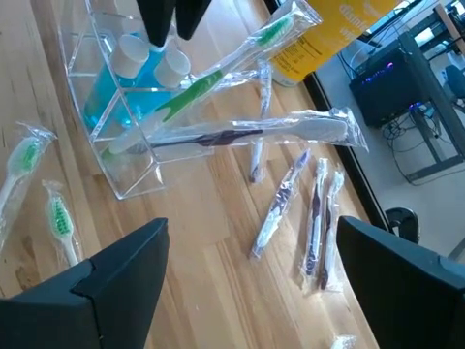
[request] Under 9 cm from my fingertips to the purple toothbrush at (242, 131)? (yes/no)
[reply] no
